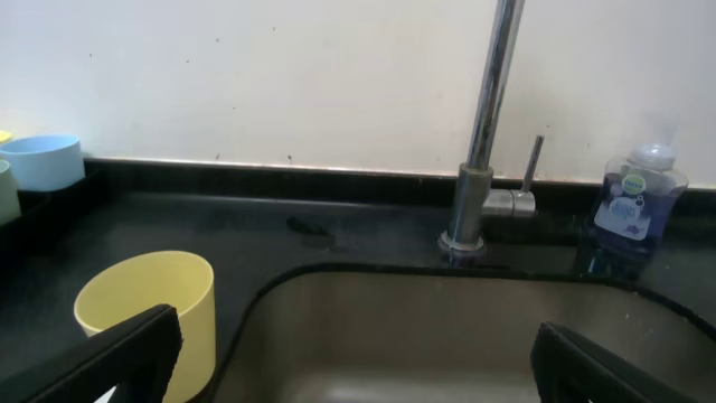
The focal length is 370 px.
**Determine if the soap bottle sits right or left of the faucet in the picture.**
Right

**For the yellow cup to reach the faucet, which depth direction relative to the camera is needed: farther or closer?**
Farther

**In image coordinates, is the yellow cup located right or left of the soap bottle?**
Left

**Should the yellow cup go down or up in the frame in order to reach the faucet?**
Up

**With the yellow cup as the fixed target, is the soap bottle moved down or up in the image?**
Down

